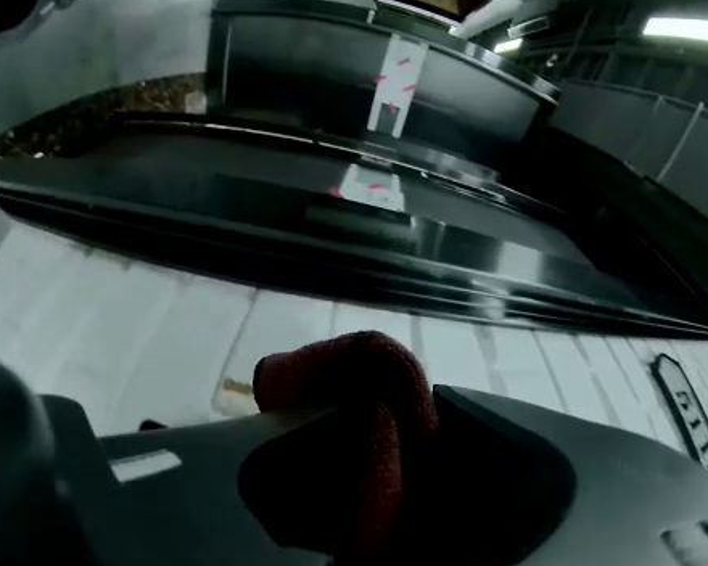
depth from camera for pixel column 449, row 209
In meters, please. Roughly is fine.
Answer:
roughly 0.85 m
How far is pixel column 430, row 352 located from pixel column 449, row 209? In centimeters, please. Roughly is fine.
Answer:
roughly 80 cm
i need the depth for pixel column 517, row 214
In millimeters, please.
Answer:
roughly 1033 mm
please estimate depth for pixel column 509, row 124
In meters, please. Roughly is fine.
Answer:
roughly 1.40 m
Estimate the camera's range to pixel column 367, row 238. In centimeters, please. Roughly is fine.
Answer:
roughly 20 cm
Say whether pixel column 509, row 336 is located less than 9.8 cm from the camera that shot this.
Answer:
nope
